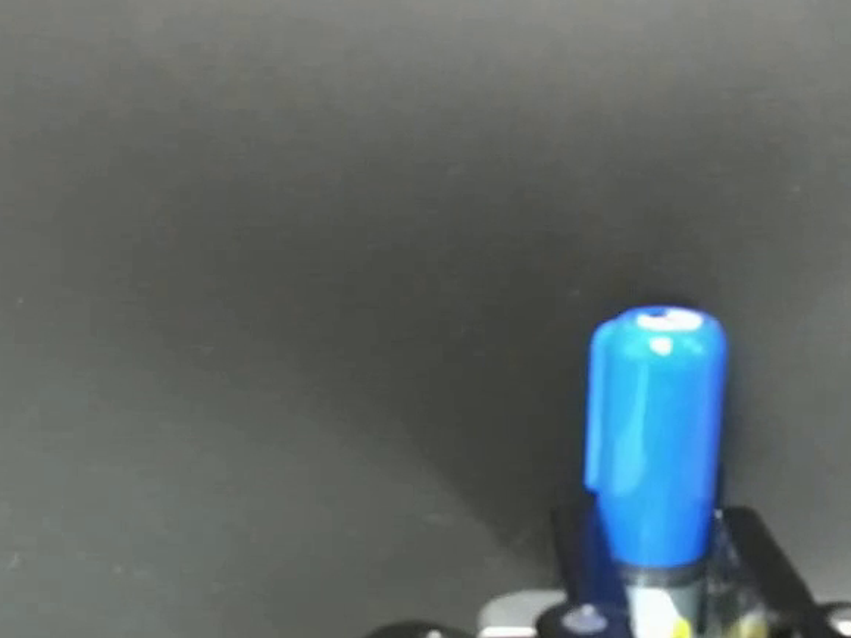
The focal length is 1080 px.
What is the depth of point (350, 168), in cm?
16.2
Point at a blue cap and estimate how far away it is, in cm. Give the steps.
Position in the image: (660, 349)
Edge pixels: (647, 569), (661, 308)
Span in pixels = sqrt((661 - 647)^2 + (569 - 308)^2) = 261 px
True span: about 4.0 cm
Depth = focal length * true span / span in pixels = 1080 * 4.0 / 261 = 16.6 cm
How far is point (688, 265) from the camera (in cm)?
16.4
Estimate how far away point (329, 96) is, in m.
0.158
